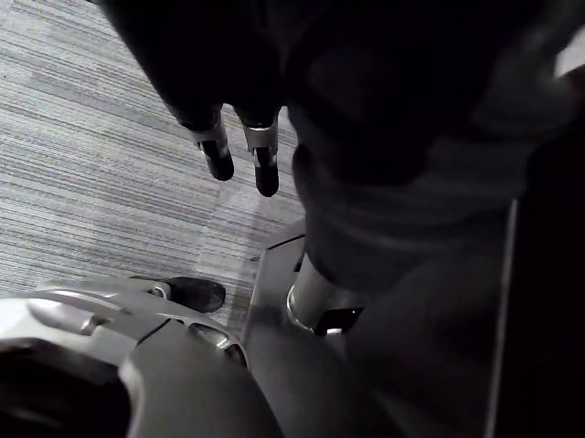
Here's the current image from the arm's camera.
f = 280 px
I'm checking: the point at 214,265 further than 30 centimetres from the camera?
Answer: Yes
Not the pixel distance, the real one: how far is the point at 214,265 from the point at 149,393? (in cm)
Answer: About 50.7 centimetres, straight-line.
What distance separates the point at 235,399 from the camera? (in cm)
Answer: Roughly 9.4 centimetres.
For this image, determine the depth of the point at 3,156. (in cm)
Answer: Around 48.5 centimetres.
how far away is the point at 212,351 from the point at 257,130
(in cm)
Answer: approx 12.2 centimetres
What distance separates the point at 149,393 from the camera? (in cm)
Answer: Estimated at 8.6 centimetres.
